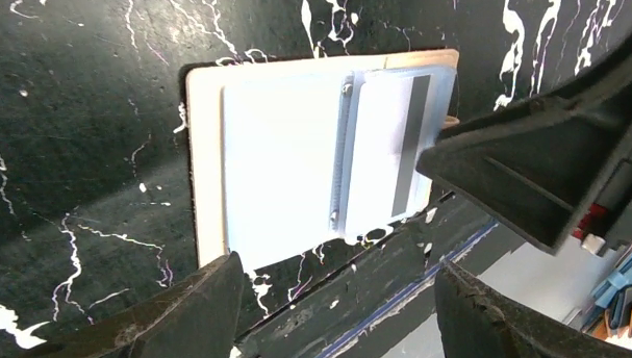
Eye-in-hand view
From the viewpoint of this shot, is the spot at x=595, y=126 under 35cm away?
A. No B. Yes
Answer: B
